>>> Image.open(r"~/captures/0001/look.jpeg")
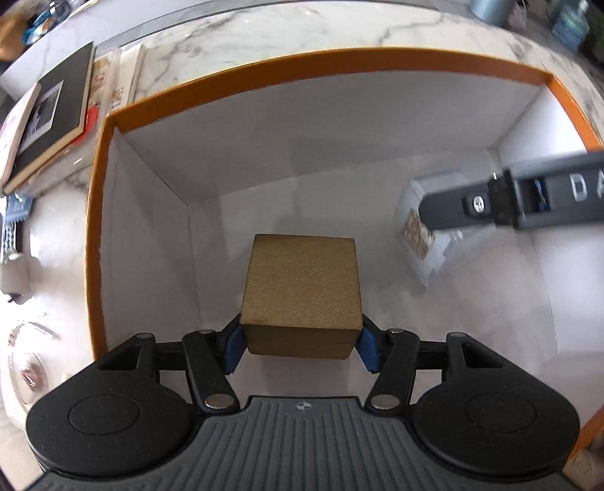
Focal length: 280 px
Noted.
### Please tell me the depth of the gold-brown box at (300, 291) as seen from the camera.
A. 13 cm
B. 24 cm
A

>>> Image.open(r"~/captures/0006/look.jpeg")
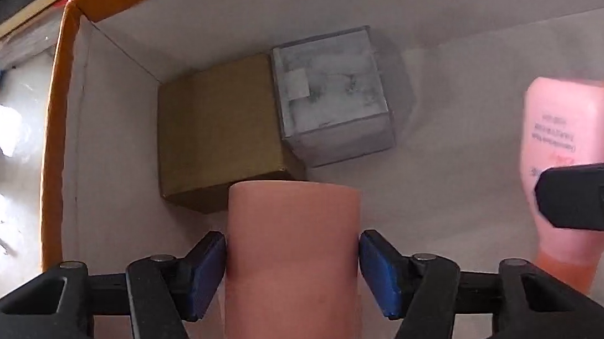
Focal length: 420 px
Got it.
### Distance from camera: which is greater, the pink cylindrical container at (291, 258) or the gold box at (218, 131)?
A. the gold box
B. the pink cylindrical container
A

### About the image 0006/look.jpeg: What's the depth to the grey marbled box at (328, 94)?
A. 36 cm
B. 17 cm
B

